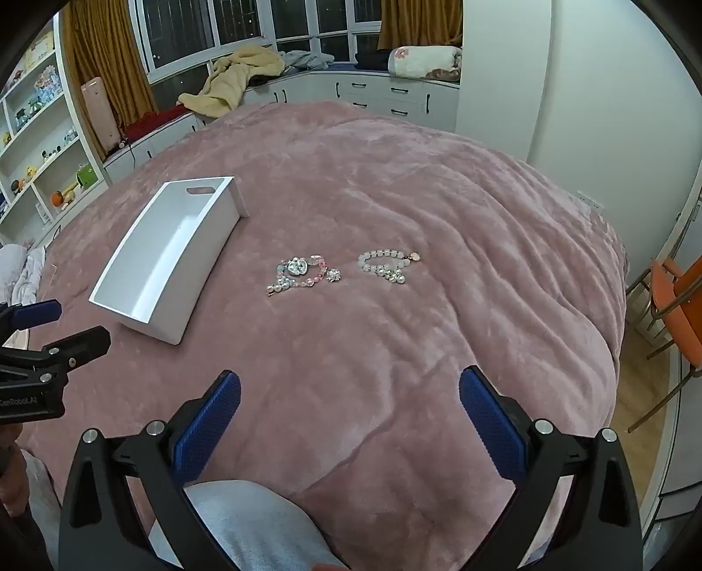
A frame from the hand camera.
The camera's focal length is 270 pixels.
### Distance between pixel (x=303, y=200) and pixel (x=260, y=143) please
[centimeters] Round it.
33

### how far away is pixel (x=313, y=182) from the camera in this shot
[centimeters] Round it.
54

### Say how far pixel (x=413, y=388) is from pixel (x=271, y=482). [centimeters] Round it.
19

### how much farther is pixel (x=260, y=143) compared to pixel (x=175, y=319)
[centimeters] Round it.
32

